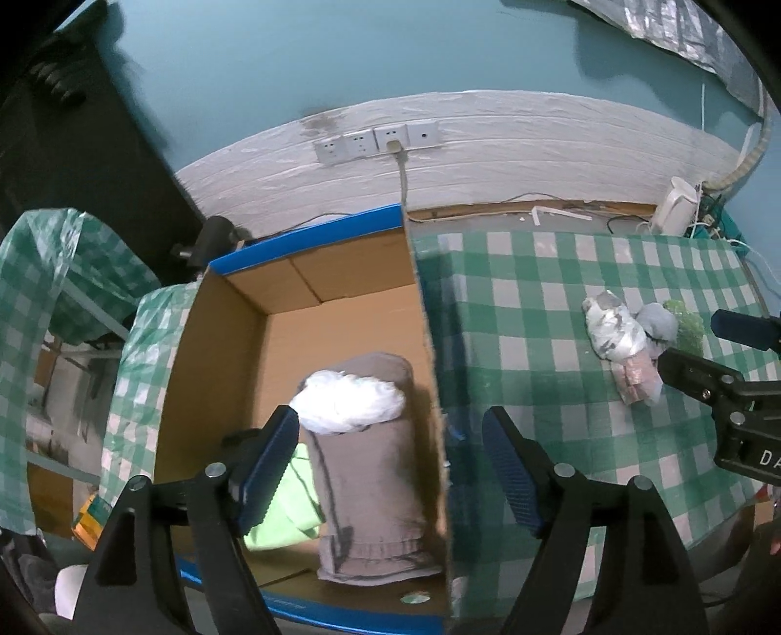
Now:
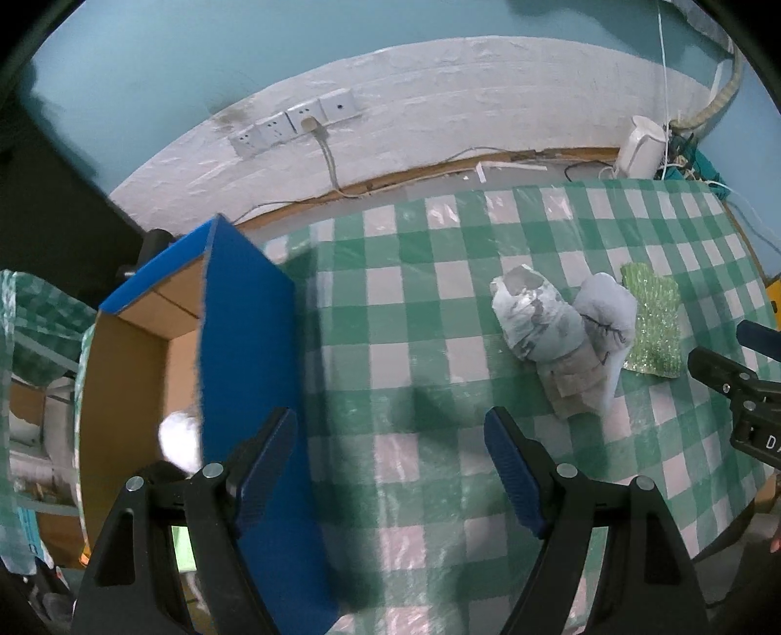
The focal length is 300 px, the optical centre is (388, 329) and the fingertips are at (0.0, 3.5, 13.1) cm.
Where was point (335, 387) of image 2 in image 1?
[474, 364]
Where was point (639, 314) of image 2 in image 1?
[676, 336]
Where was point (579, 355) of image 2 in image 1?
[642, 356]
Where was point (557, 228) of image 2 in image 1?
[622, 269]
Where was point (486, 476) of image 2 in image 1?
[580, 443]
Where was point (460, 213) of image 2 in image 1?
[557, 247]
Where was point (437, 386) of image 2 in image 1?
[546, 372]
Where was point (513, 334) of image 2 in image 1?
[600, 338]
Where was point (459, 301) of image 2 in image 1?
[558, 312]
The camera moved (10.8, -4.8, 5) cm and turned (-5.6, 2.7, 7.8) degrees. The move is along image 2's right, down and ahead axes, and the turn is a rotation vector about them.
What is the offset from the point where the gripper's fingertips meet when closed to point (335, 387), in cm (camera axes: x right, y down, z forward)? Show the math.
Same point in image 1: (474, 364)
Lens distortion: small
With the camera's turn undone = (474, 364) rotated by (5.6, -2.7, -7.8) degrees = (460, 324)
Shift in x = 460 - 335 = 125 px
Pixels from centre = 460 - 388 = 72 px
Depth = (focal length × move right - pixels from centre × move ahead) / shift = (300 × 10.8 - 72 × 5) / 125 = (3240 - 360) / 125 = 2880 / 125 = 23.0 cm
Right of the camera = (x - centre x) × depth / focal length = (335 - 388) × 23.0 / 300 = -4.1 cm
Down from the camera = (y - centre y) × depth / focal length = (387 - 329) × 23.0 / 300 = 4.4 cm
From the fingertips = (right, down, depth) - fingertips = (-4.1, 4.4, 23.0) - (0.0, 3.5, 13.1) = (-4.1, 0.9, 9.9) cm
Would closing now pinch that exact spot? no
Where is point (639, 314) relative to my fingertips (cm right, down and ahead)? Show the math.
Same point in image 1: (676, 336)
Lens distortion: too large to triangulate
Depth by eye ≈ 20.0 cm
Right of the camera ≈ 22.6 cm
Down from the camera ≈ -1.3 cm
From the fingertips = (right, down, depth) - fingertips = (22.6, -1.3, 20.0) - (0.0, 3.5, 13.1) = (22.6, -4.8, 6.9) cm
Would closing now pinch that exact spot? no
